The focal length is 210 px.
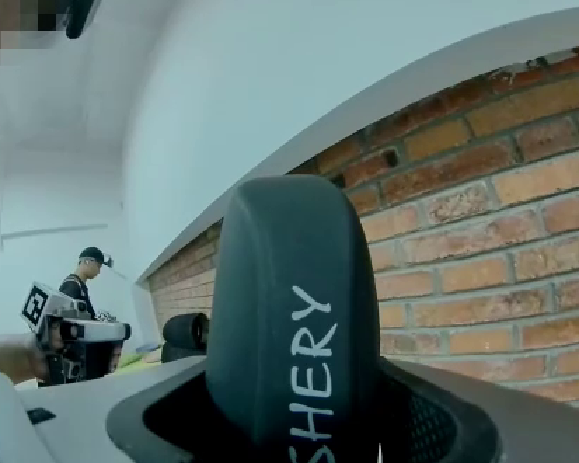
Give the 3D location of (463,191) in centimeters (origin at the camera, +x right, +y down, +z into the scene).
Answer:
(28.0, -7.2, 28.6)

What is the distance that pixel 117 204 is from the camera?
215.4 centimetres

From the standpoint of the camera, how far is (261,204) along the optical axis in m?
0.09

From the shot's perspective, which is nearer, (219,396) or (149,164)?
(219,396)

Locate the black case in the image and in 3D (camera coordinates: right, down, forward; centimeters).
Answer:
(293, 359), at (0.1, 4.2, 6.1)

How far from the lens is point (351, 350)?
0.06 m

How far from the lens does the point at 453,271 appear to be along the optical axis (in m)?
0.30

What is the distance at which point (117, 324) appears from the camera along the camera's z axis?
0.24 metres

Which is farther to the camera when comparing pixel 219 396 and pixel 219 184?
pixel 219 184

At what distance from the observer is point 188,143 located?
66.1 cm

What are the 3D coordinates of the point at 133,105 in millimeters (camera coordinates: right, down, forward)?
(-1547, -1296, 1725)

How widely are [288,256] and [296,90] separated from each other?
0.36m

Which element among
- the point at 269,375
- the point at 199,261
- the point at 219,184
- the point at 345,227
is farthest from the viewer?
the point at 199,261

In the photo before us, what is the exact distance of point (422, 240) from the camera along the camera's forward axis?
0.33 metres

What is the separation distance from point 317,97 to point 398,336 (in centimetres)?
45.0

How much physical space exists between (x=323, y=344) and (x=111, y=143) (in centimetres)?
328.3

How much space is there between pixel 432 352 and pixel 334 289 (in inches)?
15.73

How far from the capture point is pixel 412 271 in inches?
13.56
